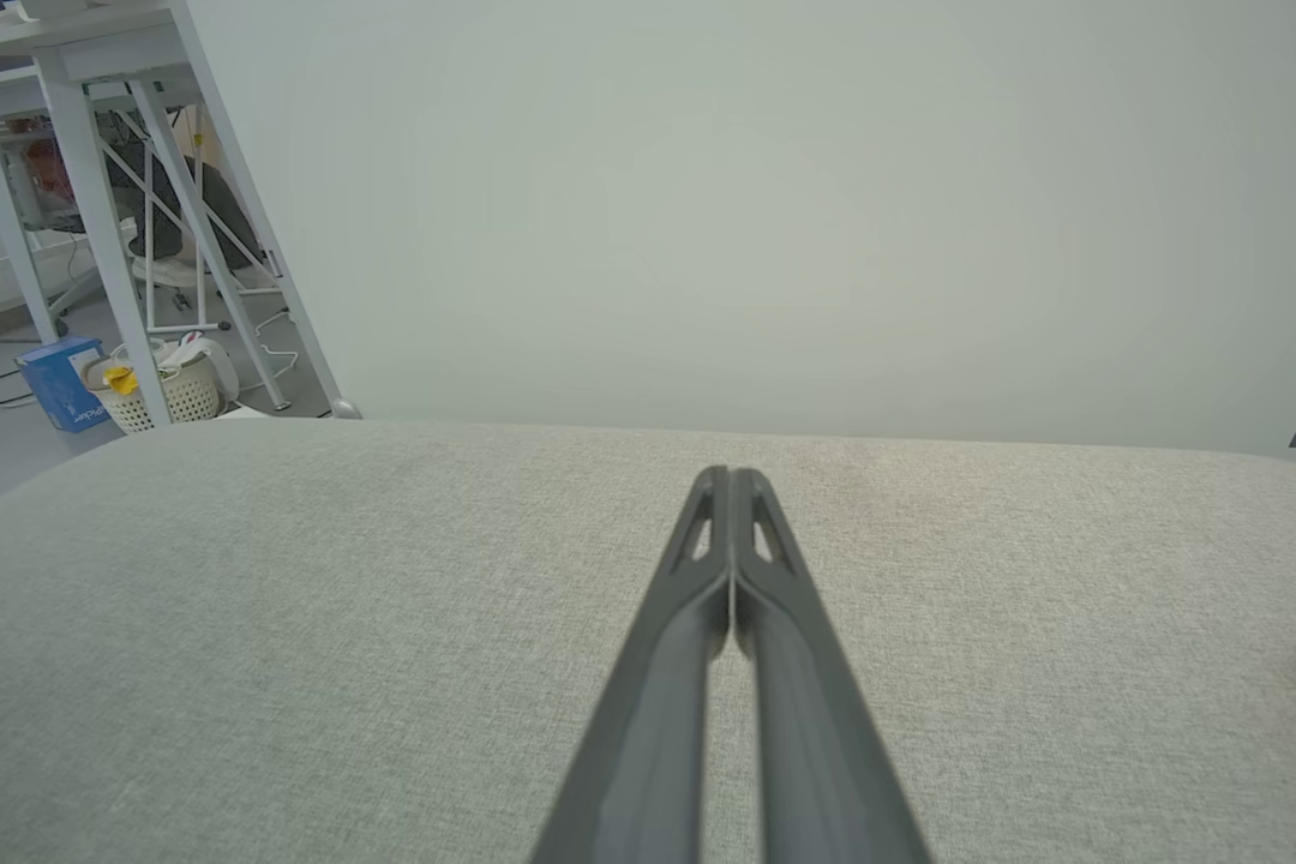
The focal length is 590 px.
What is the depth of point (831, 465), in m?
0.386
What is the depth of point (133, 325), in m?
0.940
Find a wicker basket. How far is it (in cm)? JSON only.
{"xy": [192, 394], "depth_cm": 116.5}
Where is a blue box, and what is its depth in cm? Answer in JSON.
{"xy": [54, 364], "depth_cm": 116.7}
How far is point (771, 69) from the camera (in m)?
0.476
